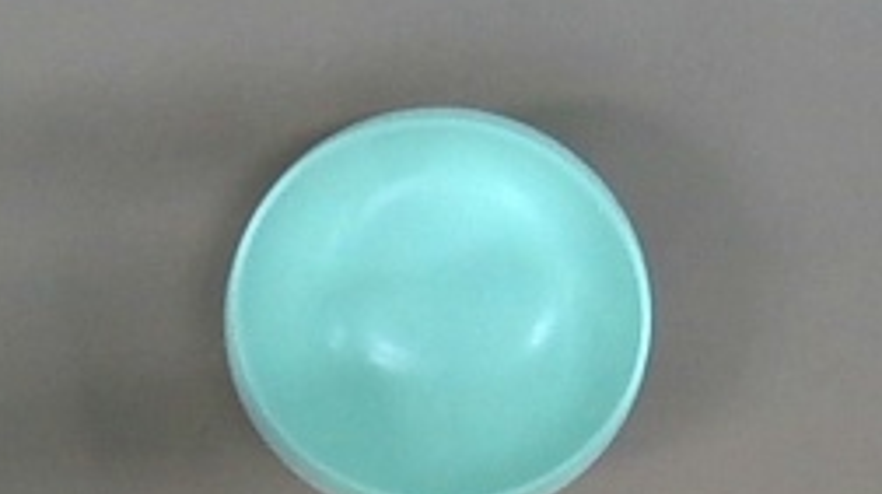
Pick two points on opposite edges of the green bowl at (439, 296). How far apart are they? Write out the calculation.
Physical span: about 14.0 cm
Opposite edges: (229, 317), (649, 317)
Apparent span = 649 - 229 = 420 px
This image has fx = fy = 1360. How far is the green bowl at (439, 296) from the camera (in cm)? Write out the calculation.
Distance = focal length * physical span / apparent span = 1360 * 14.0 / 420 = 45.3 cm
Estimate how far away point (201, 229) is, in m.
0.47
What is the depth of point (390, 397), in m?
0.47
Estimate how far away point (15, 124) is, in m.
0.46
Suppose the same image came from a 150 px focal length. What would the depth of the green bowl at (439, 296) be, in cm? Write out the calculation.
Distance = focal length * physical span / apparent span = 150 * 14.0 / 420 = 5.0 cm
